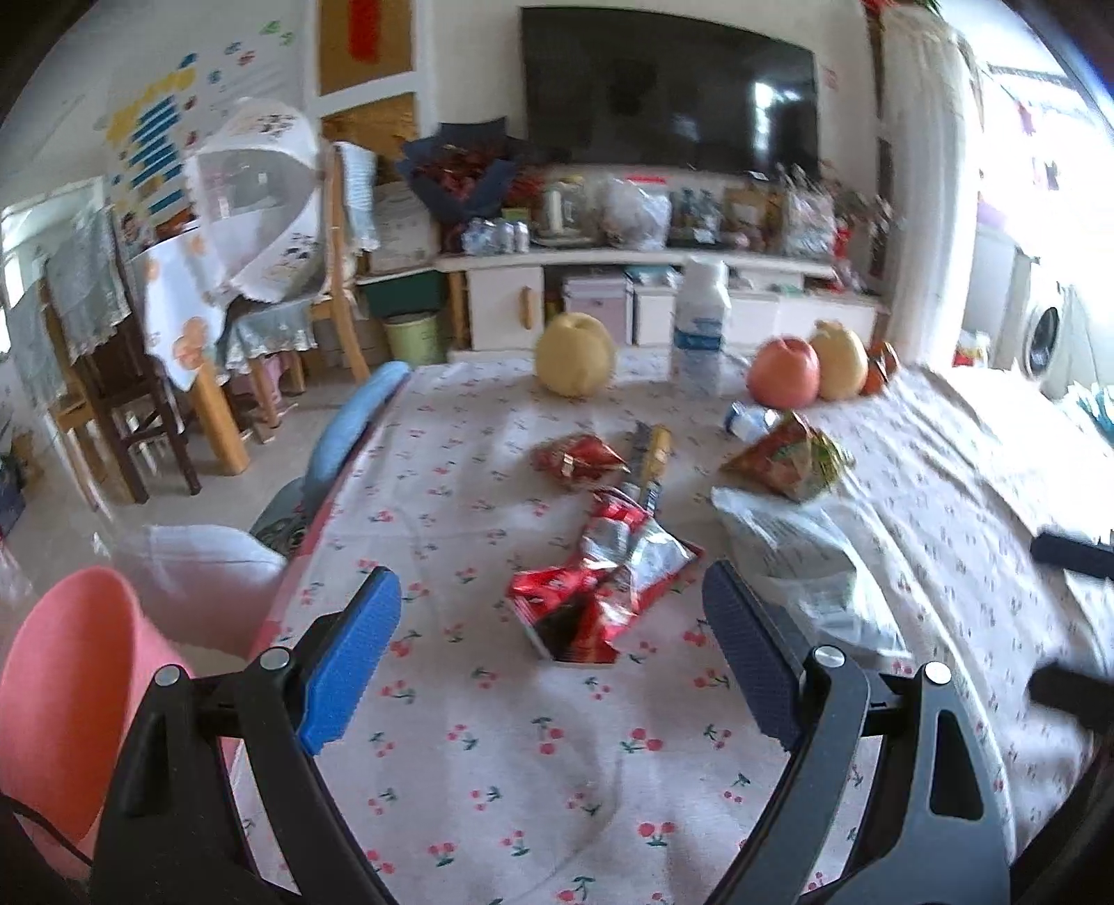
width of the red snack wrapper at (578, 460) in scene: 0.036 metres
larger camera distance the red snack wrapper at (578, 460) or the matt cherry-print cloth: the red snack wrapper
